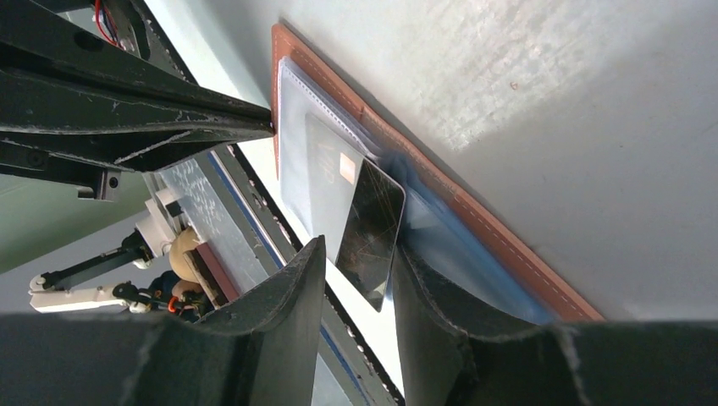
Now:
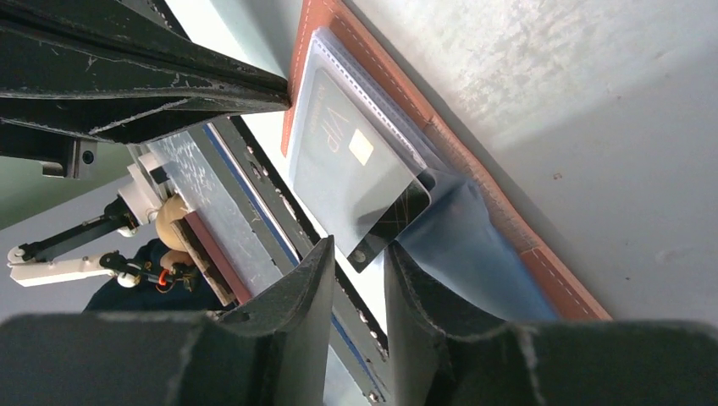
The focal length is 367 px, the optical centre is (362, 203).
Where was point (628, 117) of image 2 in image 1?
[486, 153]
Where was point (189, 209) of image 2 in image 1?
[200, 240]
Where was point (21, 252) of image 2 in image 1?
[42, 280]
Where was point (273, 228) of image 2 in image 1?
[273, 253]
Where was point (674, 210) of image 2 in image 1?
[524, 216]
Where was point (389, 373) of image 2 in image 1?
[377, 387]
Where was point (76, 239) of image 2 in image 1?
[94, 270]
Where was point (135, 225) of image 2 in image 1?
[150, 257]
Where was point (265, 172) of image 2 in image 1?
[265, 203]
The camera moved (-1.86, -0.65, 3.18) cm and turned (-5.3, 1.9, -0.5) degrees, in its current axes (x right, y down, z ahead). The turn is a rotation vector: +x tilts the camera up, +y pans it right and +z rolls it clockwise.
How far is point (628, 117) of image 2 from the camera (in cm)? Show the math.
In image 1: (486, 153)
Lens distortion: small
Corrected for the turn = (486, 153) rotated by (5.3, -1.9, 0.5) degrees = (475, 120)
Shift in x = 475 − 628 = -153 px
Pixels from centre = 475 − 362 = 113 px
Depth = (focal length × move right − pixels from centre × move ahead) / shift = (367 × (-1.86) − 113 × 3.18) / (-153) = (-682.62 − 359.34) / (-153) = -1041.96 / (-153) = 6.8 cm
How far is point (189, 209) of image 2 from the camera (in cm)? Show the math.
In image 1: (200, 240)
Lens distortion: small
Corrected for the turn = (200, 240) rotated by (5.3, -1.9, 0.5) degrees = (186, 205)
Shift in y = 205 − 209 = -4 px, too small to triangulate
Estimated depth ≈ 69.4 cm
